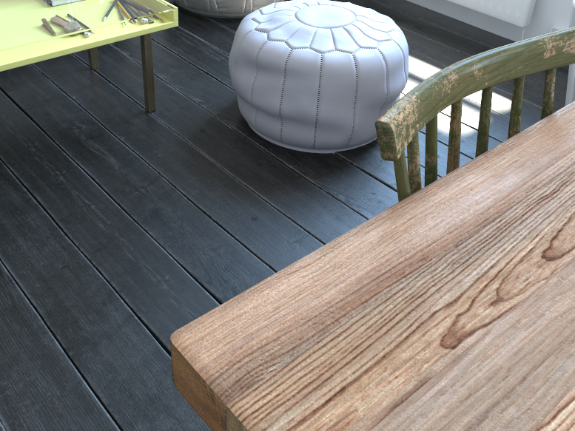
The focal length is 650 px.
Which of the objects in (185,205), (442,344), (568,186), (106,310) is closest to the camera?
(442,344)

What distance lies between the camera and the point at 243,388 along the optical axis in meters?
0.56

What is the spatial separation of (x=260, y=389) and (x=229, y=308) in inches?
3.6

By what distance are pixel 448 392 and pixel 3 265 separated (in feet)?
4.64

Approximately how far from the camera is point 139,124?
7.34 feet

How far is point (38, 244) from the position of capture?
5.71ft

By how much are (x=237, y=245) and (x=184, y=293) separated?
0.22 m

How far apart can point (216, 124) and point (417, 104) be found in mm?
1558

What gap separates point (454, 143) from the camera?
36.3 inches

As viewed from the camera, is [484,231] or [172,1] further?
[172,1]

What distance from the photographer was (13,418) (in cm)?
135

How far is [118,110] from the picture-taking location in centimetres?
230

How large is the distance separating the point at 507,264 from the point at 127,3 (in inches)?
439

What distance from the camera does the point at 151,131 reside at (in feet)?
7.23

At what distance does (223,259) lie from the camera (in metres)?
1.73

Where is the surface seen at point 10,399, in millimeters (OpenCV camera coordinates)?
(-564, 372, 1378)

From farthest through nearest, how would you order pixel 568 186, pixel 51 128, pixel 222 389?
pixel 51 128 → pixel 568 186 → pixel 222 389

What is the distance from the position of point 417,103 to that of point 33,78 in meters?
2.07

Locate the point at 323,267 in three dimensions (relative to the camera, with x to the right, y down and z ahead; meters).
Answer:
(0.04, 0.05, 0.68)

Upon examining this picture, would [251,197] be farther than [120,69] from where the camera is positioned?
No

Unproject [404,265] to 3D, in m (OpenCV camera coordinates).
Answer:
(0.12, 0.05, 0.69)

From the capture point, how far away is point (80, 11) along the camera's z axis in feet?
35.0
